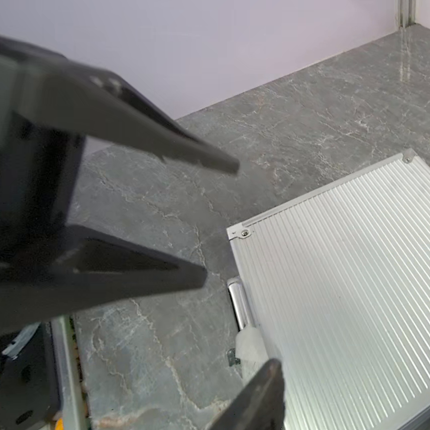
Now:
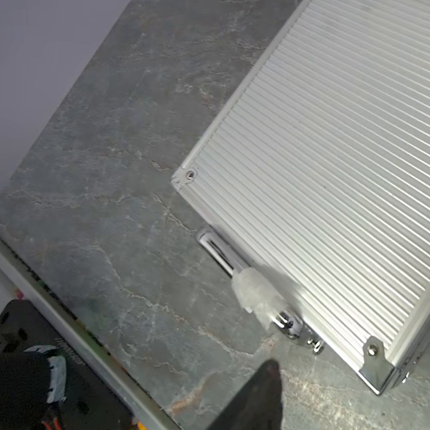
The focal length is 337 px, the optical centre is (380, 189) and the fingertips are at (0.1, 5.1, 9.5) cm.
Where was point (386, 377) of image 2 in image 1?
out of view
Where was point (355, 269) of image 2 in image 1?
[333, 375]
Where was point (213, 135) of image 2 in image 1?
[277, 215]
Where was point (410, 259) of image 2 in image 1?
[379, 389]
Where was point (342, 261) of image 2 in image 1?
[325, 363]
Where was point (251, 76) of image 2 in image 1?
[324, 189]
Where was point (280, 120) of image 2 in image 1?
[330, 231]
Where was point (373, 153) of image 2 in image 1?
[384, 292]
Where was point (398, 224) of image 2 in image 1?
[381, 357]
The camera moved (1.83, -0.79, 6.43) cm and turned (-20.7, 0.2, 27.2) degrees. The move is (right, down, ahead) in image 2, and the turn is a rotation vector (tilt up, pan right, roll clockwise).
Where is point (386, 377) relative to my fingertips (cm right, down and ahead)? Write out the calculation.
In image 1: out of view, so can't triangulate
Estimated depth: about 16.4 cm
Right of the camera: about 0.3 cm
Down from the camera: about 8.5 cm
From the fingertips = (right, down, depth) - fingertips = (0.3, 8.5, 16.4) - (0.1, 5.1, 9.5) = (0.2, 3.4, 6.9) cm
Is that point where the fingertips would close? no
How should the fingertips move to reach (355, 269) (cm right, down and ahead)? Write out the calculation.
In image 1: (333, 375)
Lens distortion: small, but non-square pixels can throw off triangulation
Estimated depth: about 18.5 cm
Right of the camera: about -1.4 cm
Down from the camera: about 4.1 cm
From the fingertips = (right, down, depth) - fingertips = (-1.4, 4.1, 18.5) - (0.1, 5.1, 9.5) = (-1.5, -1.0, 9.0) cm
Is that point where the fingertips would close? no
